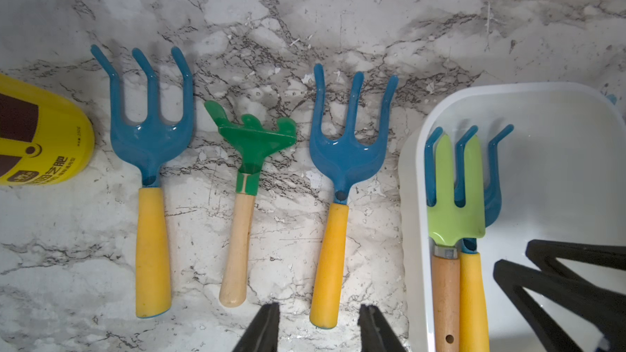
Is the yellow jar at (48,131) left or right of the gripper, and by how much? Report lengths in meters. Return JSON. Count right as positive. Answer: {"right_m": -0.194}
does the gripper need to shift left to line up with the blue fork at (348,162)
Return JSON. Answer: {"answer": false}
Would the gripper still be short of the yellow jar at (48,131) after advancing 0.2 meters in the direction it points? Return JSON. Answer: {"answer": false}
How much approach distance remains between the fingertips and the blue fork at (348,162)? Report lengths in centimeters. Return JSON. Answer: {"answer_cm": 13.9}
